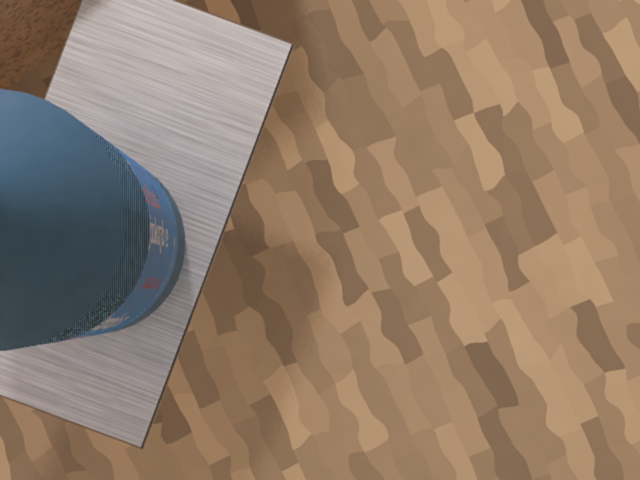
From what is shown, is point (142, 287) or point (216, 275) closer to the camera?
point (142, 287)

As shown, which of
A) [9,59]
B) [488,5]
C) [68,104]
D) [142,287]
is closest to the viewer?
[142,287]

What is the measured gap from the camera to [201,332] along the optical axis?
89.6 cm

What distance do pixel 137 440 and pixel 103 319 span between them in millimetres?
174

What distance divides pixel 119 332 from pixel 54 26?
0.208m

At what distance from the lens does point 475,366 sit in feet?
2.937

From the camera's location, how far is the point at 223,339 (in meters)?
0.896

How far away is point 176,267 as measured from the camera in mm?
707

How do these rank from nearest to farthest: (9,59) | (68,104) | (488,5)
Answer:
1. (68,104)
2. (9,59)
3. (488,5)

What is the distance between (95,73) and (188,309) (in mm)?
125

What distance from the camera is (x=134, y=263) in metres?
0.550

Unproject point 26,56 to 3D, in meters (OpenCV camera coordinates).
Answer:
(-0.169, -0.105, 0.864)

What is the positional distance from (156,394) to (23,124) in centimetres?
27.4

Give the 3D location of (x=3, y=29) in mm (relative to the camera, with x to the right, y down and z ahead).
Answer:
(-166, -110, 788)

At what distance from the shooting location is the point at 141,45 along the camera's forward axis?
739 millimetres

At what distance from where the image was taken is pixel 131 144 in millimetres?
737

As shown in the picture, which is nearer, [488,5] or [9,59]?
[9,59]

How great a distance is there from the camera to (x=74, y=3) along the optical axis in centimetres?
83.4

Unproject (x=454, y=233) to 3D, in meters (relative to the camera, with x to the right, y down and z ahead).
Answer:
(0.080, -0.004, 0.898)

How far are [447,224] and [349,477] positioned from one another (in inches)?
6.35

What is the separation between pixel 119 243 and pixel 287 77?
1.361ft

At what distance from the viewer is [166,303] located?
734 mm

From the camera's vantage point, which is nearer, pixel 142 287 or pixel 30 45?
pixel 142 287
